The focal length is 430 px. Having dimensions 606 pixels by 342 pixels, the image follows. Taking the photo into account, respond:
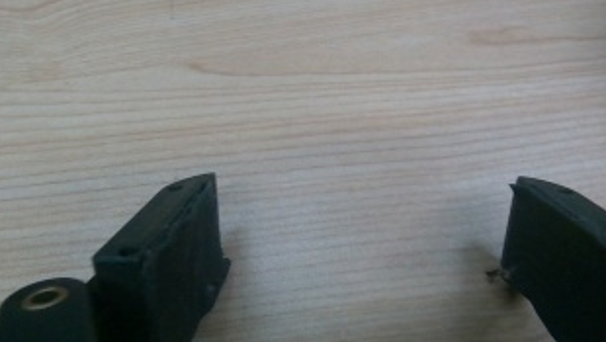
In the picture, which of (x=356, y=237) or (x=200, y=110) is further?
(x=200, y=110)

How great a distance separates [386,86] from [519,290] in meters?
0.069

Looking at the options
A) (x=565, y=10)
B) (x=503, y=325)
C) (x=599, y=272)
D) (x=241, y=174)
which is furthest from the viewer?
(x=565, y=10)

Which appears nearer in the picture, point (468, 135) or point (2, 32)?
point (468, 135)

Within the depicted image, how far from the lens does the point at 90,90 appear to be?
0.131m

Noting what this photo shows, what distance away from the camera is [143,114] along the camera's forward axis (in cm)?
12.6

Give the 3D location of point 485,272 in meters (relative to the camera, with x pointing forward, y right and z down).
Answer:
(0.099, 0.044, 0.025)

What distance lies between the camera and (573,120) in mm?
121

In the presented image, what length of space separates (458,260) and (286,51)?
0.082m

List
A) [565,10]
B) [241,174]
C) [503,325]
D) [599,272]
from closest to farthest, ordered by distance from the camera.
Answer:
[599,272] < [503,325] < [241,174] < [565,10]

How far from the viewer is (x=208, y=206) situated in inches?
3.23

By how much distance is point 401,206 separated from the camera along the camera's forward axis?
10.9 cm

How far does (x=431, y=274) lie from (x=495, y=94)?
61 millimetres

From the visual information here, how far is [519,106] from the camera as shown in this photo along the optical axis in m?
0.124

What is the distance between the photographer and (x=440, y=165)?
11.5 cm

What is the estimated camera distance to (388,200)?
0.110m

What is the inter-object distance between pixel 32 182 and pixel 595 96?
0.163m

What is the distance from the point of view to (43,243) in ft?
0.352

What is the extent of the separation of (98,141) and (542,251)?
0.114 metres

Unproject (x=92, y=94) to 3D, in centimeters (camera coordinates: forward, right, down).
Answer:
(13.0, -6.2, -2.2)

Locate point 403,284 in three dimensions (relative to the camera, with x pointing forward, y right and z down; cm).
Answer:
(9.9, 2.4, 2.7)

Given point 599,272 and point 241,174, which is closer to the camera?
point 599,272

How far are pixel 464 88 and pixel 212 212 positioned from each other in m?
0.086
